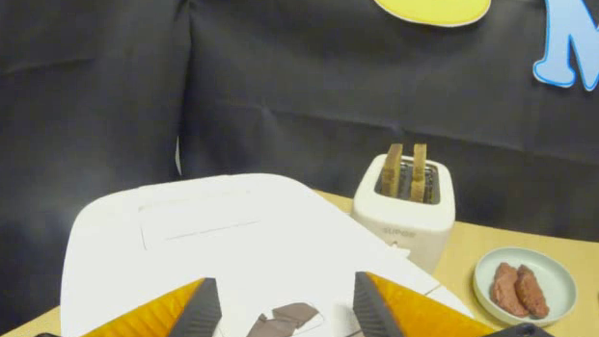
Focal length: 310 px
Q: Which is the more distant of the spot at [520, 187] and the spot at [256, 70]?
[A] the spot at [256, 70]
[B] the spot at [520, 187]
A: A
Q: In this image, is the spot at [430, 124] over 20 inches away from the camera?
[A] No
[B] Yes
A: B
Q: Which is more close to camera, the spot at [80, 90] or the spot at [30, 27]?
[A] the spot at [80, 90]
[B] the spot at [30, 27]
A: B
Q: What depth does the camera see the spot at [426, 6] at?
[A] 67.3 inches
[B] 12.5 inches
[C] 21.9 inches
[D] 38.4 inches
A: C
Q: Camera distance of the spot at [45, 63]?
[A] 19.4 inches
[B] 8.3 inches
[C] 12.7 inches
[D] 29.7 inches
A: A
